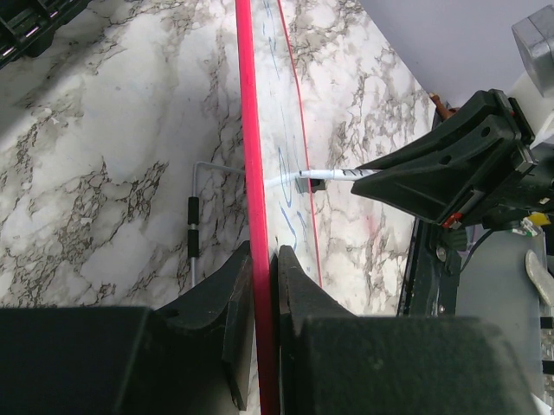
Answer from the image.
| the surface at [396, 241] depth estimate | 53.6 cm |
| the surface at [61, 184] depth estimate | 26.7 cm |
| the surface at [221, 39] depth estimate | 41.1 cm |
